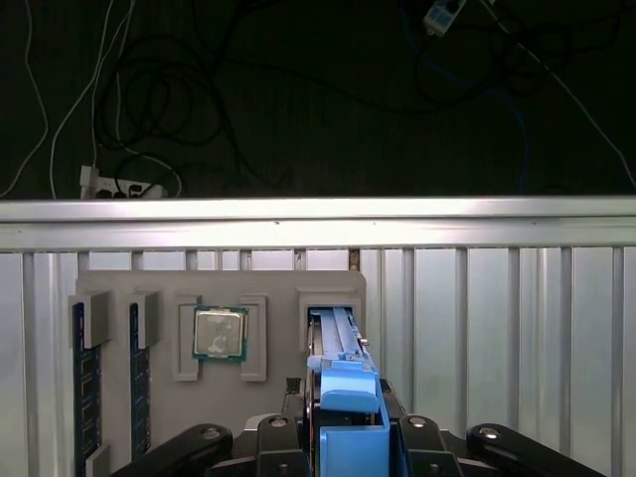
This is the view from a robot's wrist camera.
Question: What margin of depth does the grey holder tray located at column 268, row 289 have over the disk located at column 337, row 344? In centimetres, please. Answer in a sentence.
Answer: The camera's distance to the grey holder tray located at column 268, row 289 is greater than its distance to the disk located at column 337, row 344 by 10 cm.

Question: I'd like the distance from the camera to the processor chip located at column 220, row 334. In centimetres, please. Answer in a sentence.
Answer: The processor chip located at column 220, row 334 lies at roughly 27 cm from the camera.

Question: Where along the depth axis is the point at column 248, row 436, counting from the camera? In centimetres, please. Answer in a sentence.
Answer: The depth of the point at column 248, row 436 is 11 cm.

Question: Give the depth of the point at column 301, row 56 relative to the camera. In centimetres, please. Answer in a sentence.
Answer: The distance from the camera to the point at column 301, row 56 is 111 cm.

